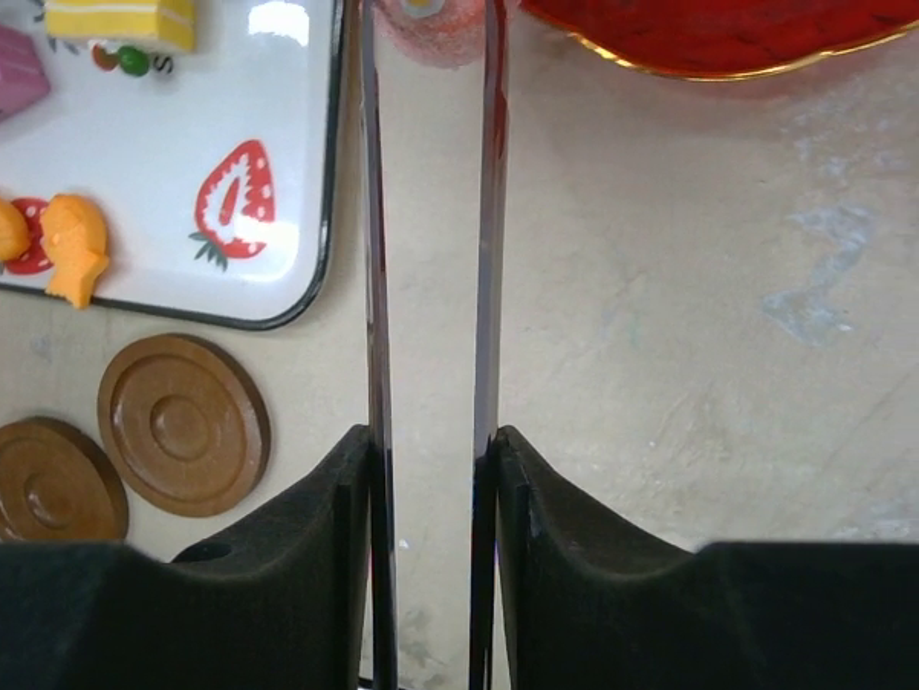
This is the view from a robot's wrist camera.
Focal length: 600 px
The Euclidean distance from the gripper fingertips to the tray at [227, 121] is 23.3 centimetres.
The lateral offset of the yellow cake from the gripper fingertips is 12.6 centimetres to the left.
The along-axis distance from the fingertips to the yellow cake works out to 21.2 centimetres.
